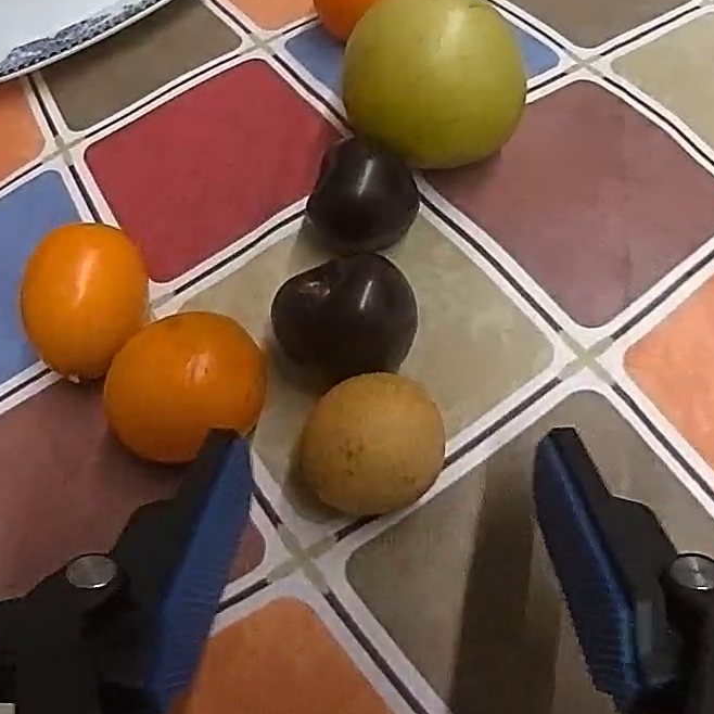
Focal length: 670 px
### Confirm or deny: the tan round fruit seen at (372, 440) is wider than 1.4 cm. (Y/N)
Y

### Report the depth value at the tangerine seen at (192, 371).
The range from the camera to the tangerine seen at (192, 371) is 4.9 in.

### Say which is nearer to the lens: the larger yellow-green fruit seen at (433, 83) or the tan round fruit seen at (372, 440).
Out of the larger yellow-green fruit seen at (433, 83) and the tan round fruit seen at (372, 440), closest to the camera is the tan round fruit.

